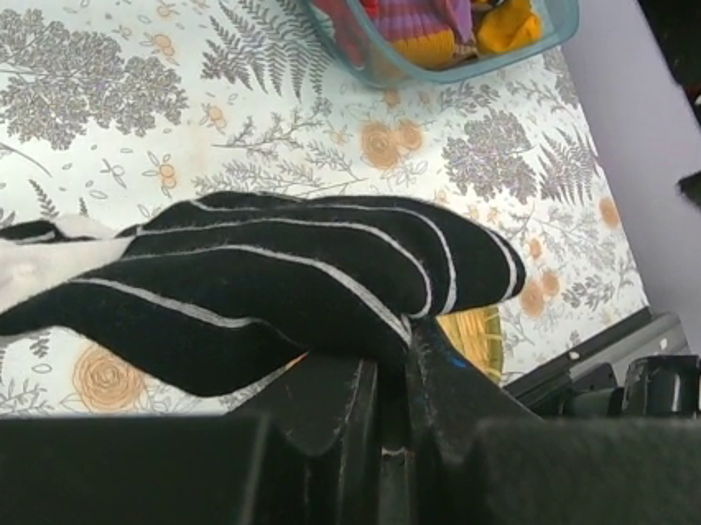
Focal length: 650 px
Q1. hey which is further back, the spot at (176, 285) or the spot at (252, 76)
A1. the spot at (252, 76)

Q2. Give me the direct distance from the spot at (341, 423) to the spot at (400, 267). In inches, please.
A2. 1.9 inches

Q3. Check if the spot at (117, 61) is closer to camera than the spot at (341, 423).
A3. no

